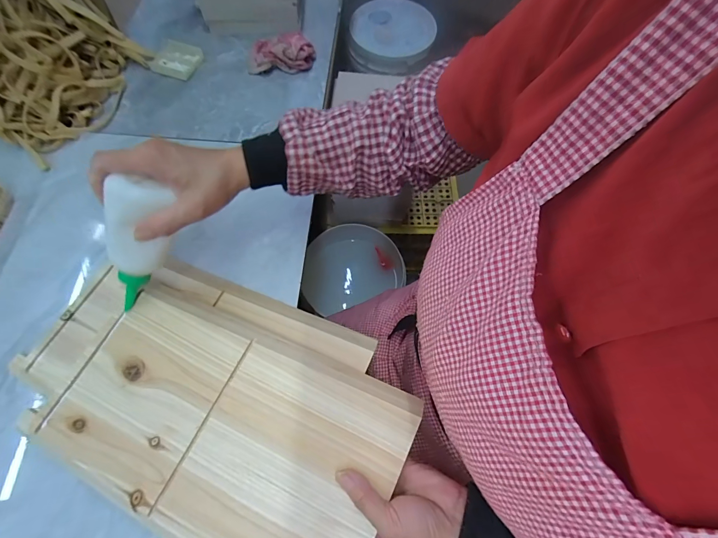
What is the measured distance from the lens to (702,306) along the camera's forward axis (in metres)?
0.125

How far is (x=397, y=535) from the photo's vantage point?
291 millimetres

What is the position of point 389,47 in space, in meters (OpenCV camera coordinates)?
(0.104, -0.750, 1.119)

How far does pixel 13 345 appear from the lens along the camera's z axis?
402 mm

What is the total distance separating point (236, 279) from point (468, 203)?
32.3cm

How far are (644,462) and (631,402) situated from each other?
0.94 inches

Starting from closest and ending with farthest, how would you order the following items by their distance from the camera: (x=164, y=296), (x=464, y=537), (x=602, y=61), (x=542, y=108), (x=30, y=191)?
(x=602, y=61)
(x=542, y=108)
(x=464, y=537)
(x=164, y=296)
(x=30, y=191)

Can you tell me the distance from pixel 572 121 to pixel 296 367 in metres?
0.323

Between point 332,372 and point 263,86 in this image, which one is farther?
point 263,86

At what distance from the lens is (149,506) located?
0.317 meters

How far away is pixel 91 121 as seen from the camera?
1.752 feet

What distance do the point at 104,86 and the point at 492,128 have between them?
0.635m

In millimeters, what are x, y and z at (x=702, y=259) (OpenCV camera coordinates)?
(131, -4, 126)

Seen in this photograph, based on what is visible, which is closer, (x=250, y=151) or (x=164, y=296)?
(x=250, y=151)

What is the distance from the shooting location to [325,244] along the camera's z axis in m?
0.881

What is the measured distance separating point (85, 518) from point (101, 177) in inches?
13.39

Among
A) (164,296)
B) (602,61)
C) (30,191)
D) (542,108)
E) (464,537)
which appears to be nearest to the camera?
(602,61)

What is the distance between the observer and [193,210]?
31.8 centimetres

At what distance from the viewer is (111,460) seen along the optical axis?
328 millimetres

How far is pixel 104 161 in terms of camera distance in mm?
296

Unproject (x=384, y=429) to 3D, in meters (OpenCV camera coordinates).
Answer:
(0.027, 0.167, 0.345)

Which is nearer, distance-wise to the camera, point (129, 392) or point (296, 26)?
point (129, 392)

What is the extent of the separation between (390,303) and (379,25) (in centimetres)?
109.8
